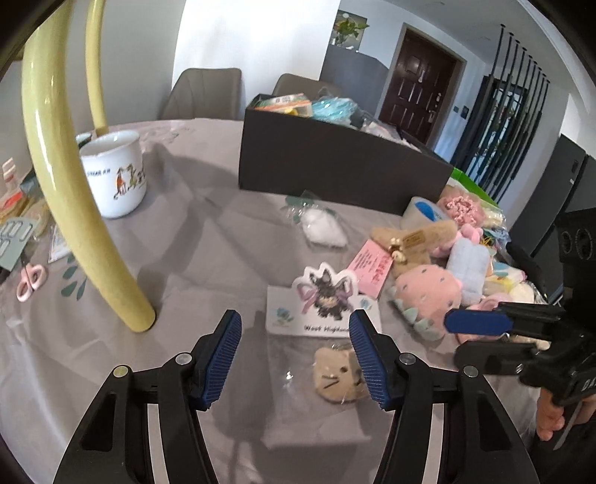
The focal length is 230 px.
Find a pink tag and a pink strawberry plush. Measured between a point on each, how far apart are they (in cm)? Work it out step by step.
Pink tag: at (371, 267), depth ≈ 22.9 cm
Pink strawberry plush: at (428, 296), depth ≈ 17.1 cm
Gap across the image ≈ 4.2 cm
Depth gap = 22.9 − 17.1 = 5.8 cm
Total distance = √(gap across the image² + depth gap²) = √(4.2² + 5.8²) = 7.2 cm
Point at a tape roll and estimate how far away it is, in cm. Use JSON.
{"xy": [425, 212], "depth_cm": 29.1}
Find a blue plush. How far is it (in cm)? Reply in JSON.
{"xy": [468, 267], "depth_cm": 20.9}
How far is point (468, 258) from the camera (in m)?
0.212
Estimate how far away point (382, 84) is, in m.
1.022
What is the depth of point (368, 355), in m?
0.085
